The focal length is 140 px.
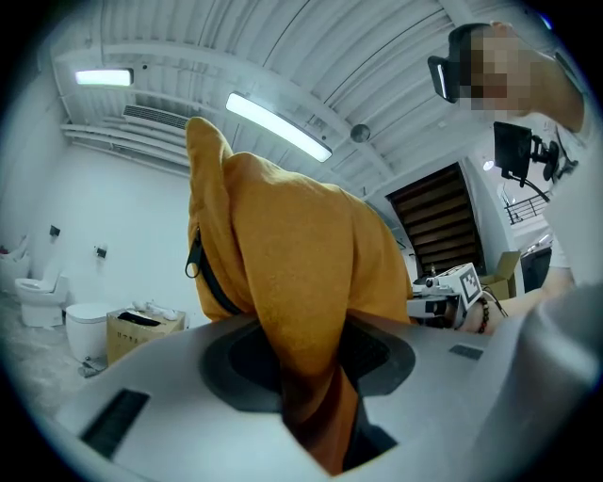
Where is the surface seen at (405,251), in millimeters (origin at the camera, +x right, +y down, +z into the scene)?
(3494, 444, 4275)

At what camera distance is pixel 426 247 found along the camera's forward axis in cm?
238.4

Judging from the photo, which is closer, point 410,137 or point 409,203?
point 410,137

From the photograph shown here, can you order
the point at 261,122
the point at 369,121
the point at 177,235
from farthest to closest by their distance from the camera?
the point at 177,235, the point at 369,121, the point at 261,122

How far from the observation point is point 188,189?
1.70m

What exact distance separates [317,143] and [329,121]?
0.27 metres

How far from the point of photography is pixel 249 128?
4.775ft

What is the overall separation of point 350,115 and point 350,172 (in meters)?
0.91

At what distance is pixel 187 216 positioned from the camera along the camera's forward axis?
64.02 inches

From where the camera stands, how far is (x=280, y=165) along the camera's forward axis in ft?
6.68

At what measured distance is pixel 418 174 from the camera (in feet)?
5.15

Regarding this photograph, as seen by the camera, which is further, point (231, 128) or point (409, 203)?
point (409, 203)

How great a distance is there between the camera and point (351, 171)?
2043mm

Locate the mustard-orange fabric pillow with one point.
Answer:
[292,274]

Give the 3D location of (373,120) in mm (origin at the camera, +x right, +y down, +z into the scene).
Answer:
(803, -1364, 1260)

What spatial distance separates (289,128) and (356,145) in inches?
31.10

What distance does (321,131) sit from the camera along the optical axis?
146.2cm

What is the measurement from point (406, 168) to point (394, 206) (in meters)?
0.70
